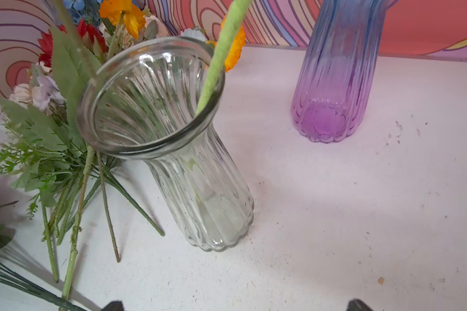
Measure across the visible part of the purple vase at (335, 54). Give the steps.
Physical size ≈ 7.8 cm
Opposite edges: (307, 48), (375, 63)
Apparent size = √((375 - 307)² + (63 - 48)²) = 70 px
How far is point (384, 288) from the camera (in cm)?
26.0
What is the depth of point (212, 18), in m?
0.525
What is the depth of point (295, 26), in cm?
47.9
